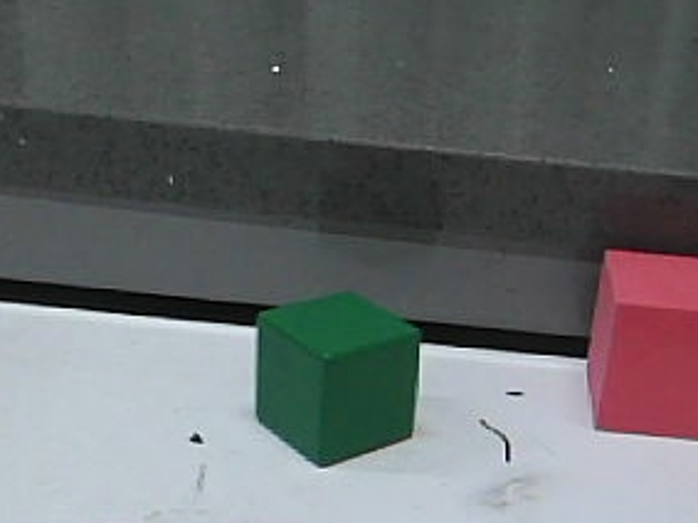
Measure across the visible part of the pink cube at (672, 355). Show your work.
Real size ≈ 7.8 cm
Opposite edges: (665, 435), (681, 258)
Size in the image = √((681 - 665)² + (435 - 258)²) = 178 px
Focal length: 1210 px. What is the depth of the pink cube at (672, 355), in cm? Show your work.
Distance from the camera = focal length · real size / size in the image = 1210 · 7.8 / 178 = 53.0 cm
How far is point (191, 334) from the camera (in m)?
0.568
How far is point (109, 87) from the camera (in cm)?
58.1
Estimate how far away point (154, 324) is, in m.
0.575
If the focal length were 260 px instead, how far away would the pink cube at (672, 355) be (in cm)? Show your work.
Distance from the camera = focal length · real size / size in the image = 260 · 7.8 / 178 = 11.4 cm
